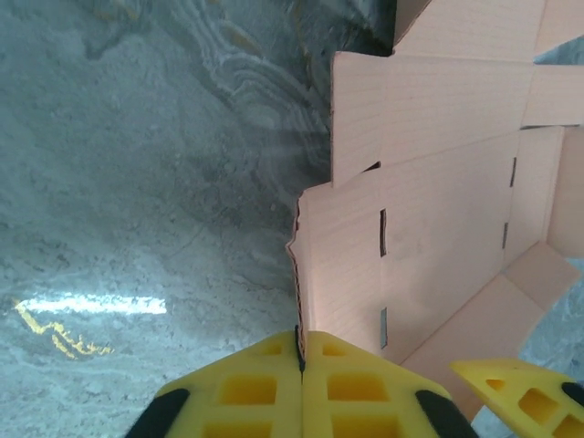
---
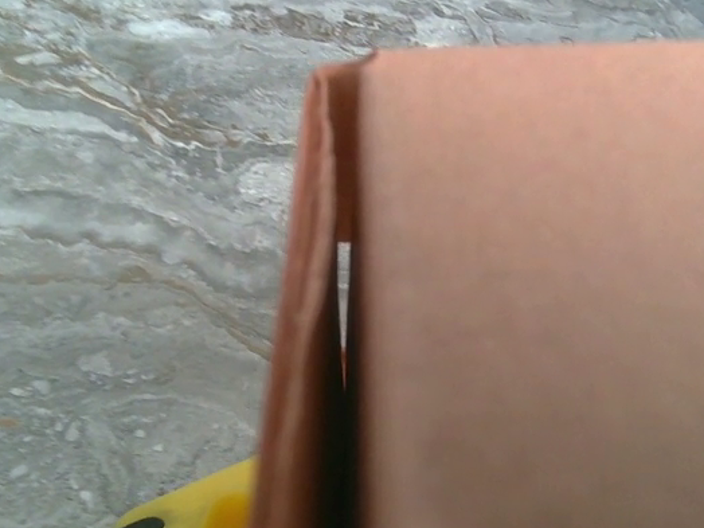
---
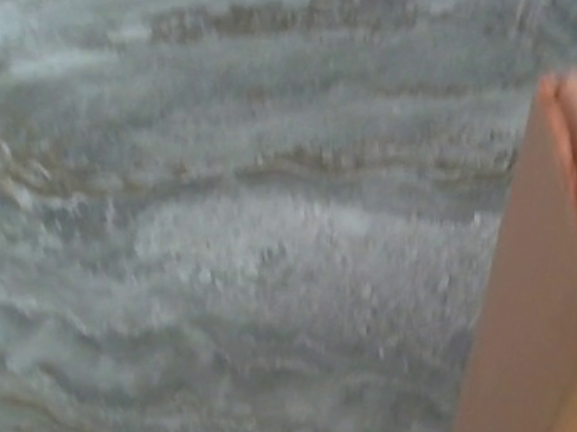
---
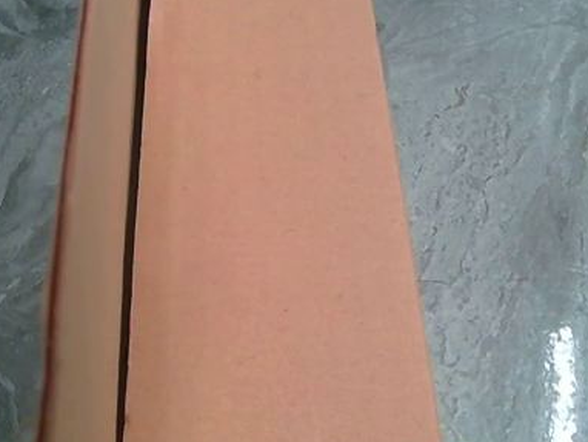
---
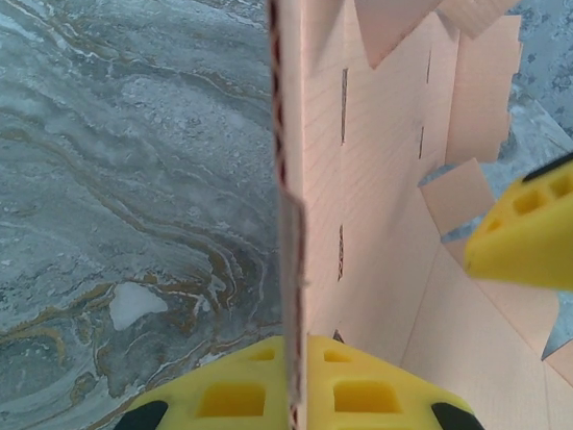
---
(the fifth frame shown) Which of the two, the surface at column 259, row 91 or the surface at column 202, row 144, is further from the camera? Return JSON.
{"result": "surface at column 259, row 91"}

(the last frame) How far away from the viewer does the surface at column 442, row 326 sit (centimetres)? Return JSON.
{"result_cm": 23.0}

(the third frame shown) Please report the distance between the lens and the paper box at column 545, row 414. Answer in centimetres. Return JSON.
{"result_cm": 7.0}

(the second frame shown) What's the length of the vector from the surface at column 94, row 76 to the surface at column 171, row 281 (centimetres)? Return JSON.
{"result_cm": 10.7}

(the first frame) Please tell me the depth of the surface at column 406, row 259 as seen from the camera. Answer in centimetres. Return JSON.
{"result_cm": 16.8}

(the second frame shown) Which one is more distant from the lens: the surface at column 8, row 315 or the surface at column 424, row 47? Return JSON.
{"result": "surface at column 424, row 47"}

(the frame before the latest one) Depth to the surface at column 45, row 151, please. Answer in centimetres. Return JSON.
{"result_cm": 21.1}

